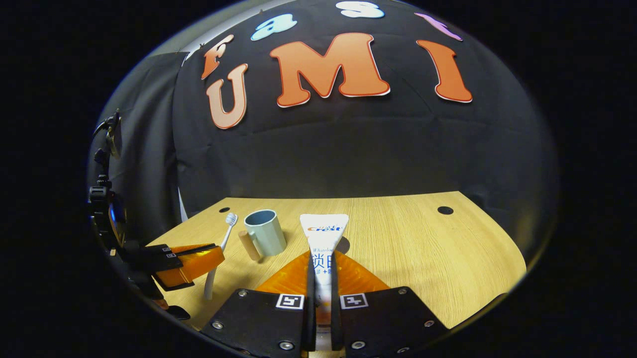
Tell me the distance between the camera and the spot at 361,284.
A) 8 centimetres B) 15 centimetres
A) 8 centimetres
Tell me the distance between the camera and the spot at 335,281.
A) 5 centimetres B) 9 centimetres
B) 9 centimetres
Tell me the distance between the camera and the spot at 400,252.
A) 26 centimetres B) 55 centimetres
A) 26 centimetres
